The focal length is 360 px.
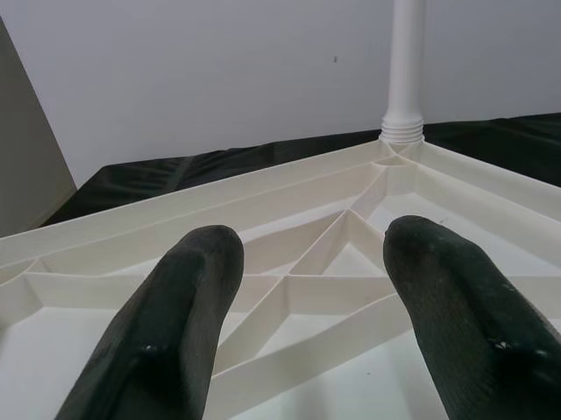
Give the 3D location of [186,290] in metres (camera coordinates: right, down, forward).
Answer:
(-0.018, 0.015, 0.066)

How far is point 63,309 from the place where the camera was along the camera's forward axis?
0.277 m

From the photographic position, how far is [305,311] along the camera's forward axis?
9.59 inches

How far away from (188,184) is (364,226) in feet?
1.006

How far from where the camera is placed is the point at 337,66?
22.91 inches

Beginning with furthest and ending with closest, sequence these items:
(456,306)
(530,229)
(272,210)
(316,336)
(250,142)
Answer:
(250,142)
(272,210)
(530,229)
(316,336)
(456,306)

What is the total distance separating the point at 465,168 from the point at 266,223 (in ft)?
0.686

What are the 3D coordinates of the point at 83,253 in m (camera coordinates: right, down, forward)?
(-0.169, 0.037, 0.299)

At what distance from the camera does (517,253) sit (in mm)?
286

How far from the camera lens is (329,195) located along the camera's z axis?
37.9 cm

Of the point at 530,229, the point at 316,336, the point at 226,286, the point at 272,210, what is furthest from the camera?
the point at 272,210

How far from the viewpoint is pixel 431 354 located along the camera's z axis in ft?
0.259

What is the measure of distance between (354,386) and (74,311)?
0.216 m

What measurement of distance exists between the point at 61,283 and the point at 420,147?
380mm

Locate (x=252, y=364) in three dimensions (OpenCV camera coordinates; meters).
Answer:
(-0.017, 0.081, 0.185)

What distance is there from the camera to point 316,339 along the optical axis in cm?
19.1

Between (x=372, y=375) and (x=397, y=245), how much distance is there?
0.134 m

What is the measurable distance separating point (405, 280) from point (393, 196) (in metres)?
0.310

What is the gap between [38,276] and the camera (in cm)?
27.2

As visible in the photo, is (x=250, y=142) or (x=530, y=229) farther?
(x=250, y=142)

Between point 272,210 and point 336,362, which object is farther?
point 272,210

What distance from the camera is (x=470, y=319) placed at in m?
0.062

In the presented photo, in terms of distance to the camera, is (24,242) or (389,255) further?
(24,242)
